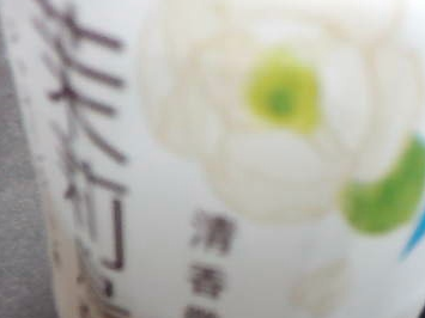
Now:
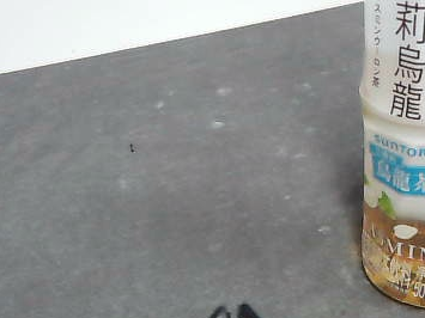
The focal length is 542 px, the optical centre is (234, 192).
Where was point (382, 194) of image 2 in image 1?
out of view
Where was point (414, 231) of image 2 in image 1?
out of view
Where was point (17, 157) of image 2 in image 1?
out of view
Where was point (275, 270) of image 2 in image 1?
out of view
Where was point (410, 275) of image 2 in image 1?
out of view
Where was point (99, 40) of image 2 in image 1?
out of view
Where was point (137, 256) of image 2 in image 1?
out of view
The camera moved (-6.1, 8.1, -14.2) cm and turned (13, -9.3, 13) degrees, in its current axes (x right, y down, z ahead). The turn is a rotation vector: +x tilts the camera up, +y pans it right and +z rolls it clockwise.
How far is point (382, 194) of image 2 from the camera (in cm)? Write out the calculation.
Same point in image 1: out of view, so can't triangulate
Depth ≈ 24.9 cm
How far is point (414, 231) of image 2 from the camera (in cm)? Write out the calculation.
Same point in image 1: out of view, so can't triangulate
Depth ≈ 24.8 cm
